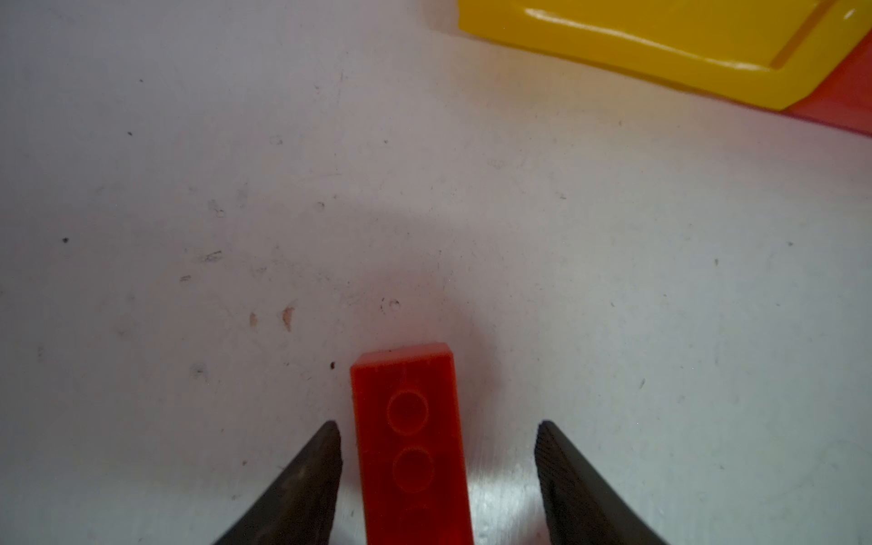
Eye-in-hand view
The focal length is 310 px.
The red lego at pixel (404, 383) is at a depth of 3.8 inches.
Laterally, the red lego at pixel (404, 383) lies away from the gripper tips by 0.4 inches left.
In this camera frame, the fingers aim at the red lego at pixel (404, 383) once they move up.
